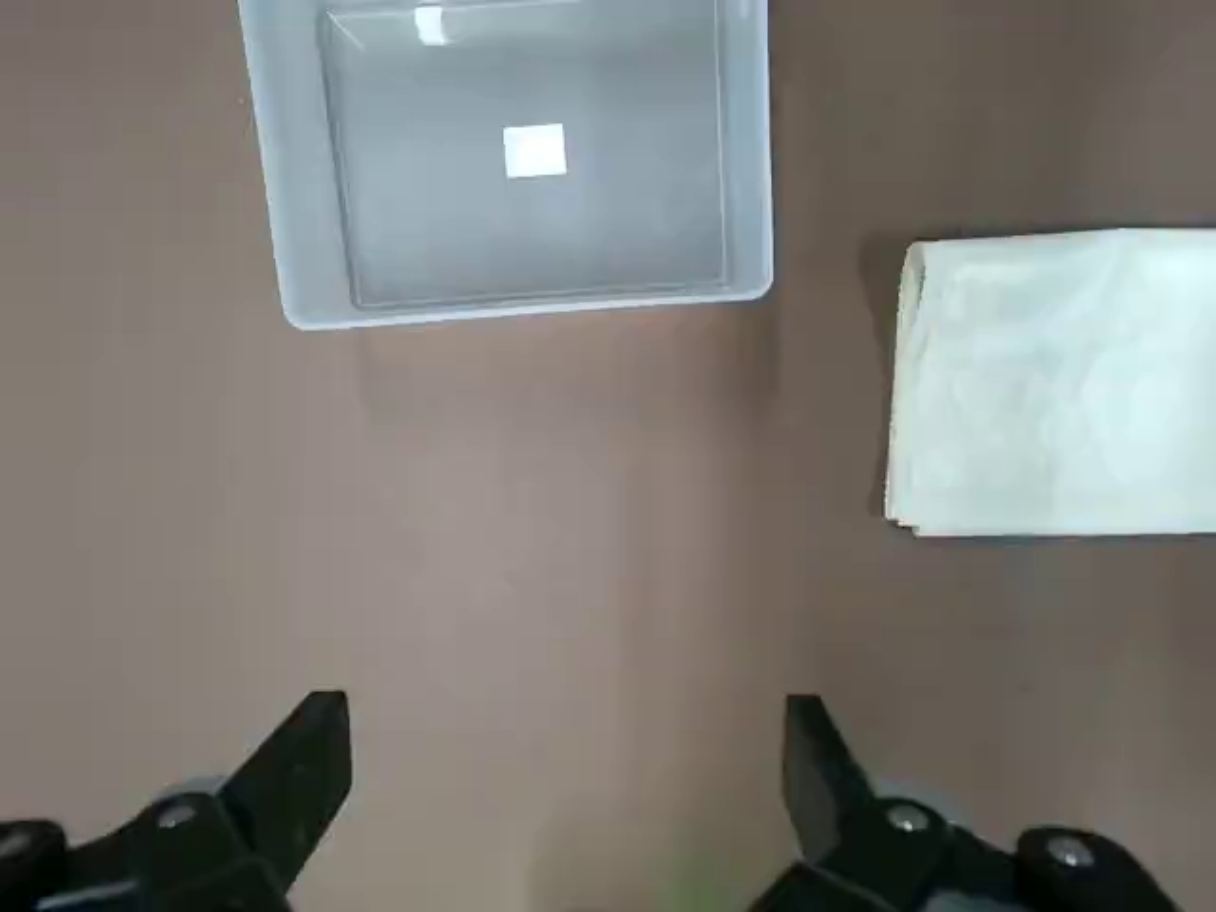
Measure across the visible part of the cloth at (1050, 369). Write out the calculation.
Actual span ≈ 23.2 cm
Opposite edges: (1050, 236), (1050, 532)
Apparent span = 532 - 236 = 296 px
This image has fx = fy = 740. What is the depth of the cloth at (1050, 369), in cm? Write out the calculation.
Distance from the camera = focal length · actual span / apparent span = 740 · 23.2 / 296 = 58.0 cm
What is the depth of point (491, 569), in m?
0.619
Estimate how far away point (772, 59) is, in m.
0.548
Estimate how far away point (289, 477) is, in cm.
60.7
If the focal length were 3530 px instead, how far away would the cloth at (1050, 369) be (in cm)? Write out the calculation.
Distance from the camera = focal length · actual span / apparent span = 3530 · 23.2 / 296 = 276.7 cm
